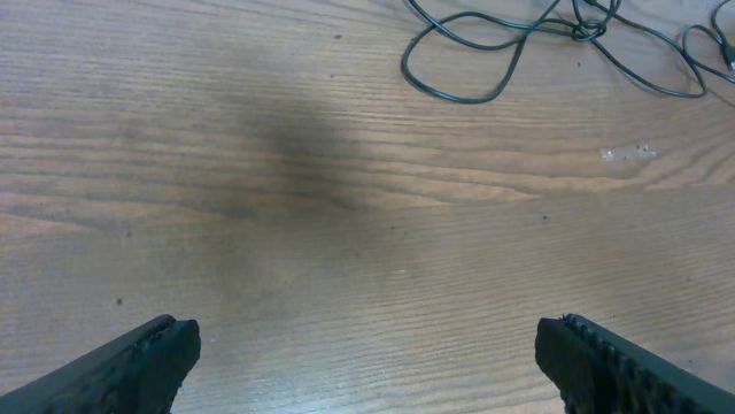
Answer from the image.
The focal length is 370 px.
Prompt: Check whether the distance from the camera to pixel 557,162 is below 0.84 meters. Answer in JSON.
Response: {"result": true}

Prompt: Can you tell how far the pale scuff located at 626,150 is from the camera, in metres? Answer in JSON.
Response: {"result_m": 0.418}

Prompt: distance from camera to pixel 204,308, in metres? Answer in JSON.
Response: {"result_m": 0.249}

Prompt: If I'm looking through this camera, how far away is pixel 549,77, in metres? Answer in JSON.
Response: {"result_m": 0.423}

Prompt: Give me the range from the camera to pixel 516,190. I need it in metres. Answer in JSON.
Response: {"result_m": 0.355}

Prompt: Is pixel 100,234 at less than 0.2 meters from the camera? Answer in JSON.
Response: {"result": false}

